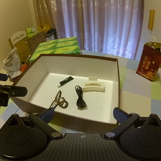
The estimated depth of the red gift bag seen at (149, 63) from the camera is 33.4cm.
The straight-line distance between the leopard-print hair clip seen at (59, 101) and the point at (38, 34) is 112.7cm.
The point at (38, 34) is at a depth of 106.2cm.
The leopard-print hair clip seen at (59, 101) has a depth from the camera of 33.7cm.
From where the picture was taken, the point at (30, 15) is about 131.4cm away.
